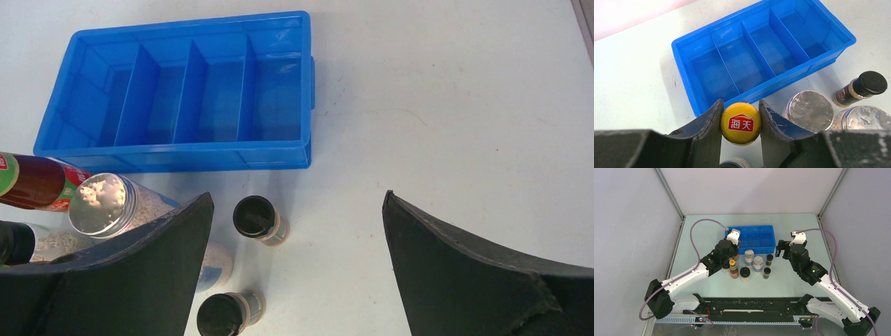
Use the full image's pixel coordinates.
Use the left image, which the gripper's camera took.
**Question:** Tell me whether the jaws would still fall short of the vials located at (258, 219) once pushed 100 mm along their axis.
**Answer:** No

**Question:** For the vials located at (258, 219), what's the left/right correction for the gripper?
**Answer:** Left by 38 mm

